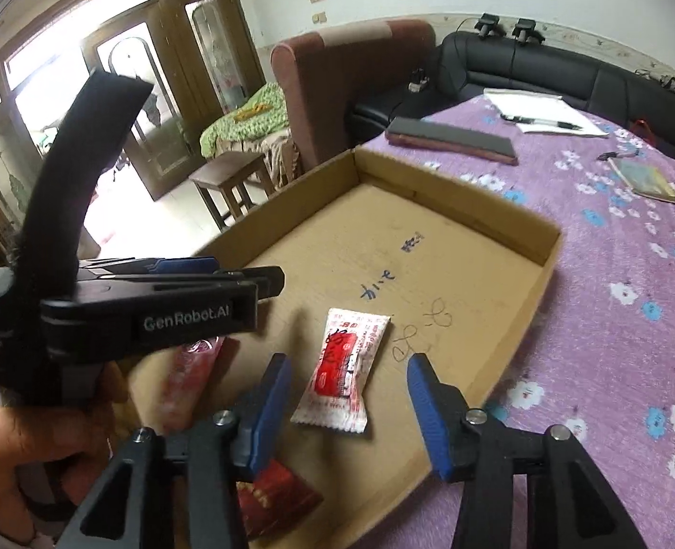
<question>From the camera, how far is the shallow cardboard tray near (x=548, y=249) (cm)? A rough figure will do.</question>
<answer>17 centimeters or so.</answer>
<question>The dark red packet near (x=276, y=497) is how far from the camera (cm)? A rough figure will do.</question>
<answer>The depth is 11 centimeters.</answer>
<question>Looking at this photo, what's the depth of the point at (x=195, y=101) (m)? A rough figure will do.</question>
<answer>Close to 2.33 meters.</answer>
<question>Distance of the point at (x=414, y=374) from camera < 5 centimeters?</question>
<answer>No</answer>
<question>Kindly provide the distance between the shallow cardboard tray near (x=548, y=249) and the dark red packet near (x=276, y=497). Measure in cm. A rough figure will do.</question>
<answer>Close to 23 centimeters.</answer>
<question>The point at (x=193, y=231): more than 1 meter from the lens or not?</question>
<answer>Yes</answer>
